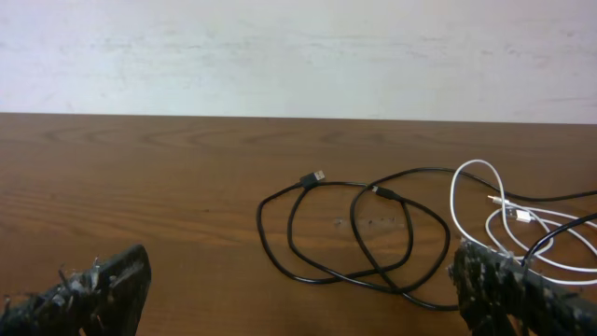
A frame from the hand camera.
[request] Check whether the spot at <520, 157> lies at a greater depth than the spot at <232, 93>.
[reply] no
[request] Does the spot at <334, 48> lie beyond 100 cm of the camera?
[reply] no
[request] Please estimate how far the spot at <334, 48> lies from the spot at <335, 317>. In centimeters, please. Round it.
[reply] 42 cm
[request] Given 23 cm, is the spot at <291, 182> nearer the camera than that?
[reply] no
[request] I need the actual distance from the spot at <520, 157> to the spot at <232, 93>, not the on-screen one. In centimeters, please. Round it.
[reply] 49 cm
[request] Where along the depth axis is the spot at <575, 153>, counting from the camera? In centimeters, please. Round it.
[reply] 47 cm
